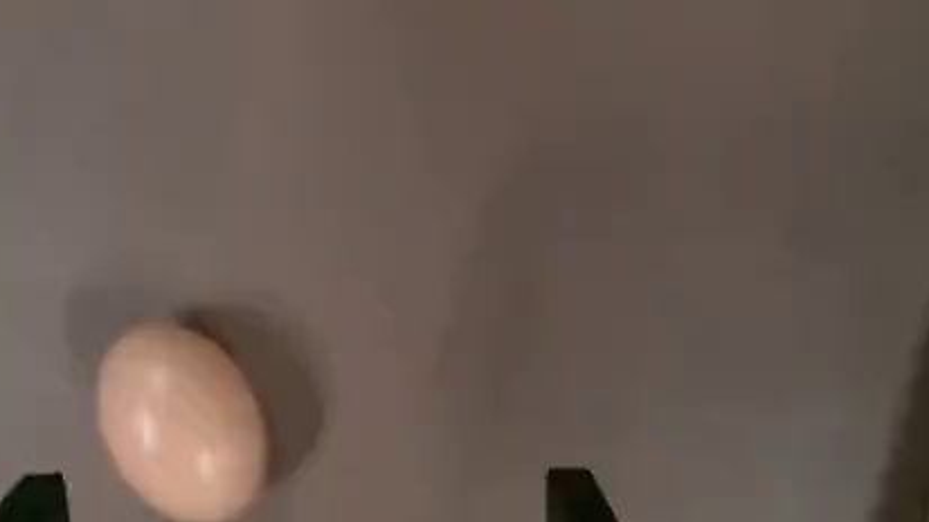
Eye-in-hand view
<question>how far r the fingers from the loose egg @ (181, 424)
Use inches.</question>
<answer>3.6</answer>
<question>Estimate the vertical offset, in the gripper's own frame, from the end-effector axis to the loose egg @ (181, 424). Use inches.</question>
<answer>down: 0.8</answer>
